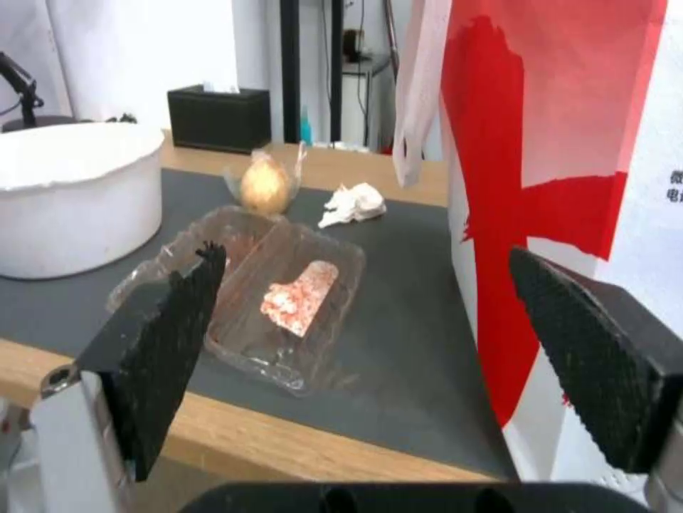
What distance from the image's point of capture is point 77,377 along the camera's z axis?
0.07 metres

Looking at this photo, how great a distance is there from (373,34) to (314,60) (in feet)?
3.73

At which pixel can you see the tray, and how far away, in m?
[269, 291], 0.378 m

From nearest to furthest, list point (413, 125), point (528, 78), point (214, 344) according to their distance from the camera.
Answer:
1. point (528, 78)
2. point (413, 125)
3. point (214, 344)

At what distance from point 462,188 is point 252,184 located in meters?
0.35

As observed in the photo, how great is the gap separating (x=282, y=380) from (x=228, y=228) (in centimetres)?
23.6

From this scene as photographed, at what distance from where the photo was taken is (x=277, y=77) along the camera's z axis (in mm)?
1074

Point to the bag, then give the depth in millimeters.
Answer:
(568, 177), 175 millimeters

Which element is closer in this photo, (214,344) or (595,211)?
(595,211)

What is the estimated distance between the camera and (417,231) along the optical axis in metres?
0.52

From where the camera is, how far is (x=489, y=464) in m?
0.26

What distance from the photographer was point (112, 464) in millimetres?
64

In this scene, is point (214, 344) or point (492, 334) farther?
point (214, 344)

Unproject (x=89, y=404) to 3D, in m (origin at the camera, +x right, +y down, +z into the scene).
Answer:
(-0.047, 0.021, 0.065)

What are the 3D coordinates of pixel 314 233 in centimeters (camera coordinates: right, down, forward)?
(-3.8, -2.2, 47.0)

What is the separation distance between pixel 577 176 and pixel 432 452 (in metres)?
0.17

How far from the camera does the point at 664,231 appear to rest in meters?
0.16

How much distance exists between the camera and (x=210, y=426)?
0.27 metres

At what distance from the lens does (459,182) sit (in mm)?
256
